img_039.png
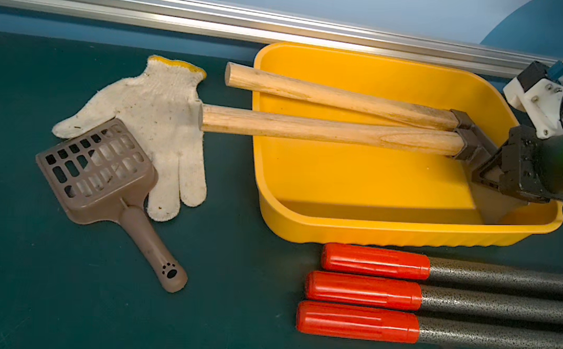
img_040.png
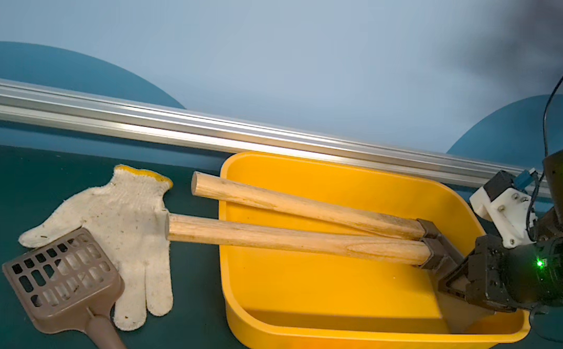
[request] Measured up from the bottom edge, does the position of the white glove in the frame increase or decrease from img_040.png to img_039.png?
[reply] increase
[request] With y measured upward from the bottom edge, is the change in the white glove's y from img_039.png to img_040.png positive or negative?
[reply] negative
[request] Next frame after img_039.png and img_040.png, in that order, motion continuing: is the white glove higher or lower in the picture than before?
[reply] lower
